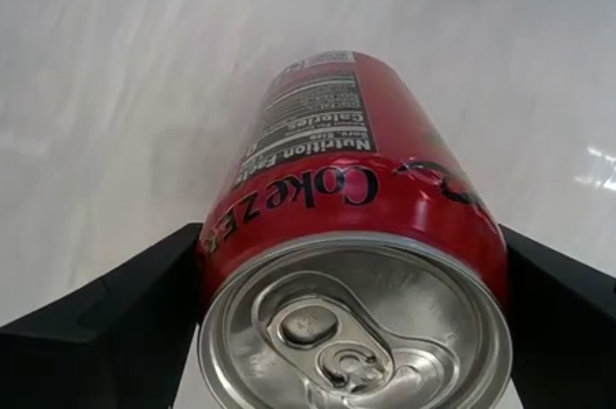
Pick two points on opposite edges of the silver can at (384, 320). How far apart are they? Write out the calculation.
Real span ≈ 5.1 cm
Edges: (205, 320), (504, 320)
Apparent span = 504 − 205 = 299 px
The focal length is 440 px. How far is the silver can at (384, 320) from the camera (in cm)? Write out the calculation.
Distance from the camera = focal length × real span / apparent span = 440 × 5.1 / 299 = 7.5 cm
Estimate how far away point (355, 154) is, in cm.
8.1
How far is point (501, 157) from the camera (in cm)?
20.0
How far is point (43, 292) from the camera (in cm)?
19.0
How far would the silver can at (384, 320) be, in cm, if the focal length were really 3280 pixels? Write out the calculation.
Distance from the camera = focal length × real span / apparent span = 3280 × 5.1 / 299 = 55.9 cm
